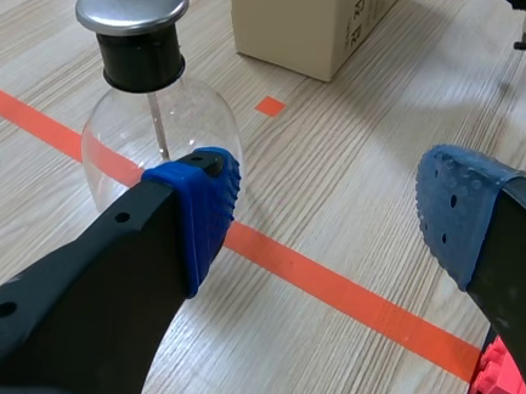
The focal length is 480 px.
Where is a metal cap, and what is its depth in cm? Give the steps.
Position in the image: (136, 4)
Opposite edges: (75, 5), (187, 5)
Span in the image = 187 − 75 = 112 px
Actual span ≈ 4.9 cm
Distance from the camera = focal length × actual span ÷ span in the image = 480 × 4.9 ÷ 112 = 21.0 cm
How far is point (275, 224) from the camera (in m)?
0.32
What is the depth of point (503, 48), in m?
0.45
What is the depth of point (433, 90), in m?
0.41
